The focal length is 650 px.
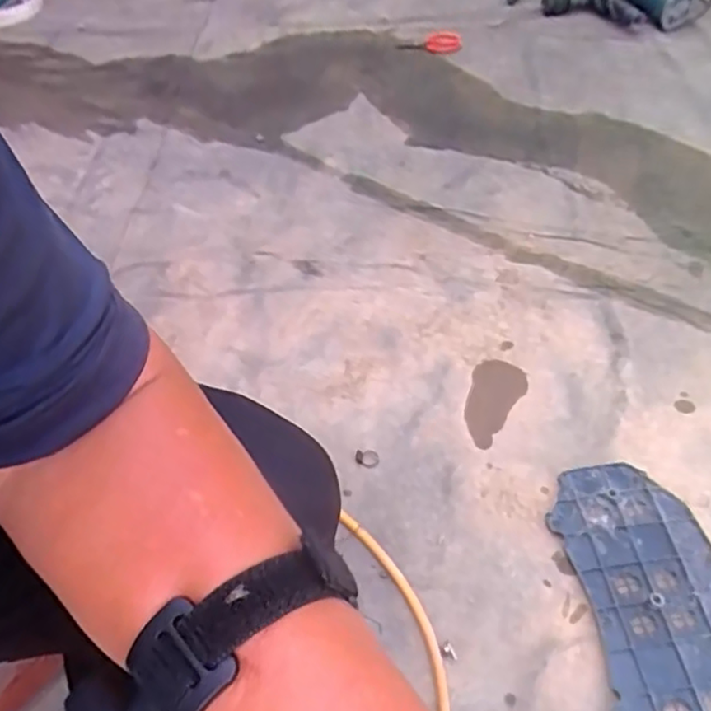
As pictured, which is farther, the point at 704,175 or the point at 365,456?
the point at 704,175

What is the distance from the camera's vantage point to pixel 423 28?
1.714 meters

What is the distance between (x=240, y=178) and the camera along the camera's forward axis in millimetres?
1345

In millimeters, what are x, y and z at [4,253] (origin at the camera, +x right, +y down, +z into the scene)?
(-108, -31, 208)

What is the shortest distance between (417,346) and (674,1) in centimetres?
100.3

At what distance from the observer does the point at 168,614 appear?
0.692ft

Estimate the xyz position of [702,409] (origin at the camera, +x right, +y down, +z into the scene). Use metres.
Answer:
(0.464, 0.074, 0.865)

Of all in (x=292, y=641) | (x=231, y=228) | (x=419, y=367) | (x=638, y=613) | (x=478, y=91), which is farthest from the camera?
(x=478, y=91)

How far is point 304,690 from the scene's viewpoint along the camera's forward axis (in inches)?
7.50

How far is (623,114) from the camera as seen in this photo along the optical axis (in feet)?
4.239

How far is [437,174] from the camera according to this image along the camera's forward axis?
1.279 m

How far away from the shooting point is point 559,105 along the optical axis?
1.398 metres

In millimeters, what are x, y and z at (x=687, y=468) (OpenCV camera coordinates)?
(415, 142, 799)

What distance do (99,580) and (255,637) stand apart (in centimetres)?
6.6

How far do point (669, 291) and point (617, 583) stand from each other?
490 mm

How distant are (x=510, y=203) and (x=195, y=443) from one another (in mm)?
1050

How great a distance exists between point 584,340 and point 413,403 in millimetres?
274

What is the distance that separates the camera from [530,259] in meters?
1.095

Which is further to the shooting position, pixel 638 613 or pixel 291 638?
pixel 638 613

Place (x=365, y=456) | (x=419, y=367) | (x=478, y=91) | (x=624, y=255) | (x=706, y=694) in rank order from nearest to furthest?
(x=706, y=694) < (x=365, y=456) < (x=419, y=367) < (x=624, y=255) < (x=478, y=91)

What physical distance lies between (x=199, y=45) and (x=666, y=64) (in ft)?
3.679

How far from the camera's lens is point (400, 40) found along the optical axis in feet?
5.901

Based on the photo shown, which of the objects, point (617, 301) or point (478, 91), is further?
point (478, 91)
